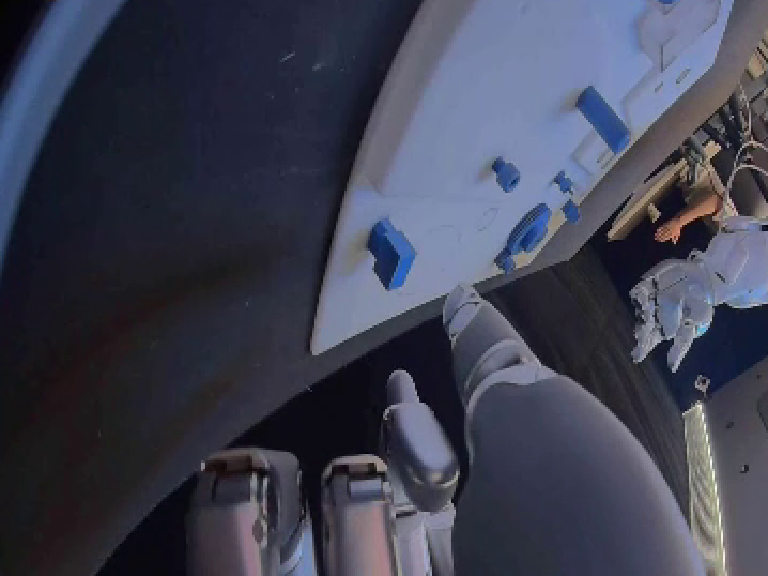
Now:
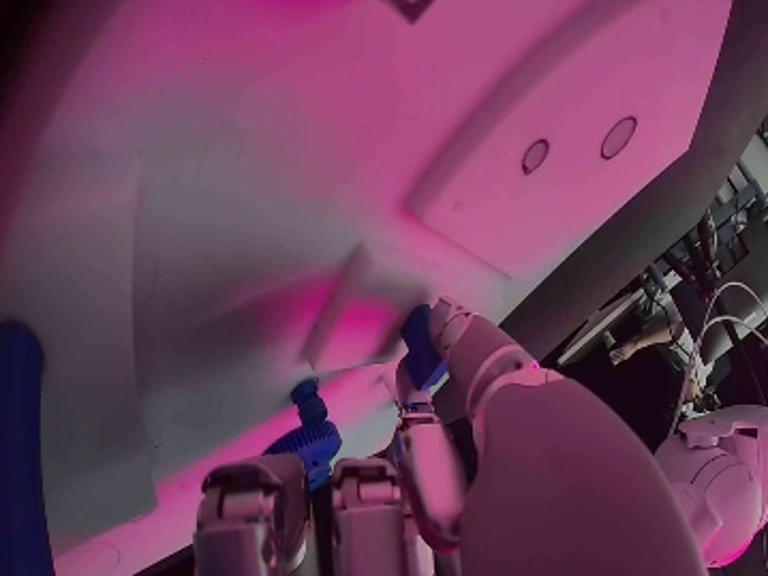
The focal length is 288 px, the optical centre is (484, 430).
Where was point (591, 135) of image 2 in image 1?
[673, 78]
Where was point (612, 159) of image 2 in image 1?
[678, 83]
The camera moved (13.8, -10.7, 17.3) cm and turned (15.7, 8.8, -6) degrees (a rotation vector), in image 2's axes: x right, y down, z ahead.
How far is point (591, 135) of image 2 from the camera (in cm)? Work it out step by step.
Same point in image 1: (673, 78)
Lens distortion: too large to triangulate
Depth ≈ 8.8 cm
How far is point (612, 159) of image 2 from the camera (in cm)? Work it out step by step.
Same point in image 1: (678, 83)
Lens distortion: too large to triangulate
Depth ≈ 11.0 cm
